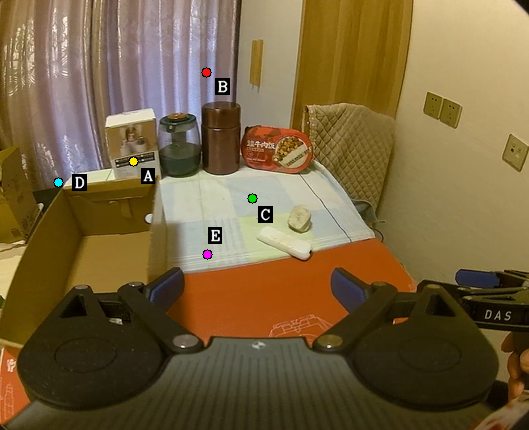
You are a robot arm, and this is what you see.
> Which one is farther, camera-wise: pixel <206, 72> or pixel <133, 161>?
Pixel <206, 72>
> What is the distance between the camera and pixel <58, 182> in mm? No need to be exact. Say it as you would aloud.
One thousand three hundred thirty millimetres
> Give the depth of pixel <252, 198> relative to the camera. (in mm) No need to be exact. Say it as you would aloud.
Six hundred two millimetres
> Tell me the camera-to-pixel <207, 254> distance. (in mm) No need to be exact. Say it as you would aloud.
Four hundred forty-seven millimetres
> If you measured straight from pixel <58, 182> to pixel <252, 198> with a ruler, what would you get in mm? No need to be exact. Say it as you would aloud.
One thousand six hundred five millimetres
